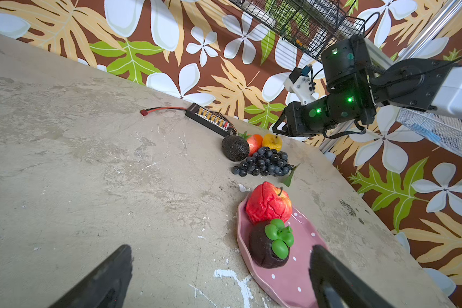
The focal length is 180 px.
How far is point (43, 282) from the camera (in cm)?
17.2
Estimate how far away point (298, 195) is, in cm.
48.8
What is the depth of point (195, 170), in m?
0.38
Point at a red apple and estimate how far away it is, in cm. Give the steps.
Pixel: (268, 206)
Edges: (247, 203), (290, 201)
Apparent size = sqrt((290 - 247)^2 + (203 - 201)^2) = 43 px
Real size ≈ 7.2 cm
Distance from the camera = focal length * real size / apparent size = 180 * 7.2 / 43 = 30.1 cm
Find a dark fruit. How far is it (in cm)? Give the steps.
Pixel: (235, 146)
Edges: (222, 148), (249, 148)
Apparent size = 249 - 222 = 27 px
Real size ≈ 6.5 cm
Distance from the camera = focal length * real size / apparent size = 180 * 6.5 / 27 = 43.3 cm
